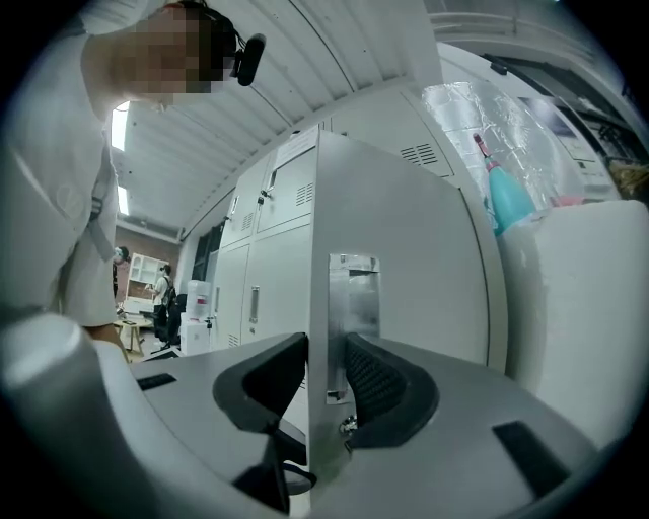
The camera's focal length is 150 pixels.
[request] For this photo, is pixel <269, 135> or pixel <189, 189> closer to the camera?
[reply] pixel <269, 135>
[request] I'm checking: pixel <219, 319> further than 0.2m from the camera?
[reply] yes
[request] I want to know how far pixel <231, 147> is from the camera. Report lengths in metres. Roughly is fine.
[reply] 1.5m
[request] depth from camera for pixel <295, 251>
Report lengths in metres. Roughly is fine.
[reply] 0.4m
[request] Which object has the greater depth, pixel <204, 177> or pixel <265, 191>?
[reply] pixel <204, 177>
